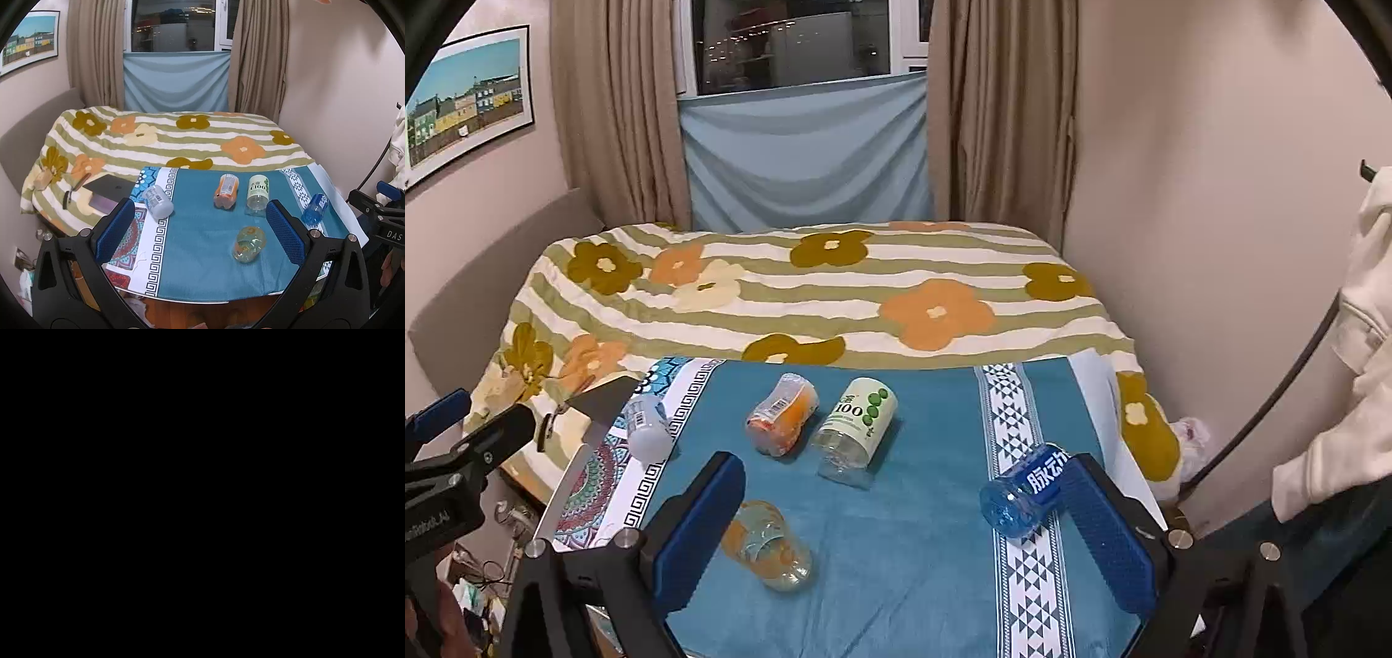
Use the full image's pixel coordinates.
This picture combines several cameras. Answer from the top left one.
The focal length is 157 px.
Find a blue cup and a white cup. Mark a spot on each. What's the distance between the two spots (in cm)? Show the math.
Blue cup: at (314, 208), depth ≈ 32.0 cm
White cup: at (158, 201), depth ≈ 34.8 cm
Offset across the image ≈ 40.7 cm
Depth offset = 34.8 - 32.0 = 2.8 cm
Straight-line distance = √(offset across the image² + depth offset²) = √(40.7² + 2.8²) = 40.8 cm
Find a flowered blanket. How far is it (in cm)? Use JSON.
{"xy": [177, 141], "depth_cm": 98.7}
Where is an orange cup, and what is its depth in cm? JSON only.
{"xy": [225, 191], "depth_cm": 38.0}
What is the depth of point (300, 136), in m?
1.129
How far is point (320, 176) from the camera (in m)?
0.476
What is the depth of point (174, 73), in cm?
137.7
